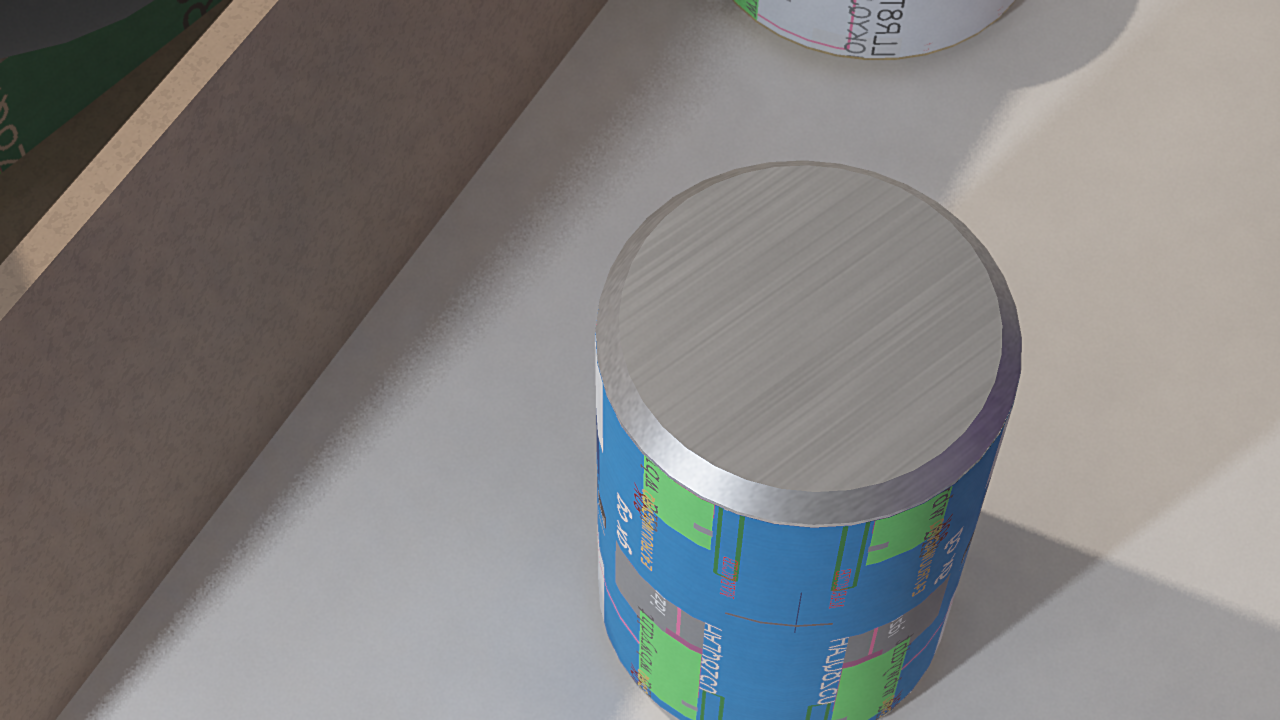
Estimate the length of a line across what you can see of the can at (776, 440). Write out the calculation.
True size ≈ 7.2 cm
Opposite edges: (596, 440), (1002, 440)
Size in the image = 1002 - 596 = 406 px
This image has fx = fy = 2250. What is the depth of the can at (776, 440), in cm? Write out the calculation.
Distance = focal length * true size / size in the image = 2250 * 7.2 / 406 = 39.9 cm
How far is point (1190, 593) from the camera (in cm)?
48.3
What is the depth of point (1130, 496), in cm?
49.4
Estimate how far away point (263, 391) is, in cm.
48.4
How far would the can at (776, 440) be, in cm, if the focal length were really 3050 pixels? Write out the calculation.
Distance = focal length * true size / size in the image = 3050 * 7.2 / 406 = 54.1 cm
